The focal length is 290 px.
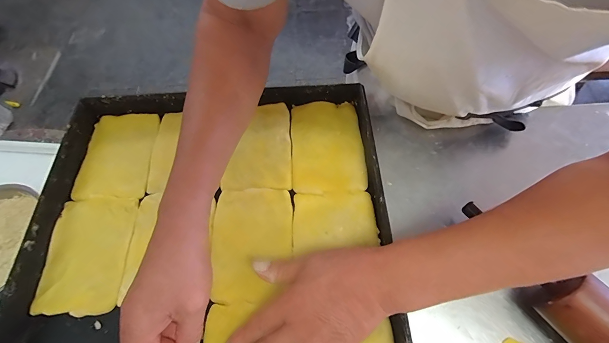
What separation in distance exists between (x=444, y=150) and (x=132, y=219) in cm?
42.6

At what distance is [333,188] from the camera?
0.380 m

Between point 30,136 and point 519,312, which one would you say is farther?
point 30,136

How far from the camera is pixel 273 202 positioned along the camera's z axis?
37.2cm

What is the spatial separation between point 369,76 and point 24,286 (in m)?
0.503

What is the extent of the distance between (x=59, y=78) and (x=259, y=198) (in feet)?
5.893

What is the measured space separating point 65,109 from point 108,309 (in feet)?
5.536

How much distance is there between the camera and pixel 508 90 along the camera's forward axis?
29.2 cm

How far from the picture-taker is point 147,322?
0.755 ft

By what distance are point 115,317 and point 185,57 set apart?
5.641 ft

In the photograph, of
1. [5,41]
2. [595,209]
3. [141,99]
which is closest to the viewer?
[595,209]

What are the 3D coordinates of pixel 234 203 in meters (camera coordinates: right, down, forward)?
(-0.089, 0.041, 0.369)

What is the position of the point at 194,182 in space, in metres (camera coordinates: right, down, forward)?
(-0.102, 0.010, 0.268)

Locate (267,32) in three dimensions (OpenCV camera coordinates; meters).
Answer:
(-0.043, -0.162, 0.339)

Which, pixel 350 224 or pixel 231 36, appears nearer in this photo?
pixel 231 36

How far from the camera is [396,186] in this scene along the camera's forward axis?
385 mm

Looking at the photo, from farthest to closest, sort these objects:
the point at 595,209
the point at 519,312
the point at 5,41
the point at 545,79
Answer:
1. the point at 5,41
2. the point at 519,312
3. the point at 545,79
4. the point at 595,209

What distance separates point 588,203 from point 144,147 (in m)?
0.481

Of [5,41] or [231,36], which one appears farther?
[5,41]

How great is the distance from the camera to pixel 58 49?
161.0 cm

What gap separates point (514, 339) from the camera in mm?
297

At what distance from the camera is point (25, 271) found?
313 millimetres

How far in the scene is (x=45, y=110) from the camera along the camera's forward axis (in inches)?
58.11
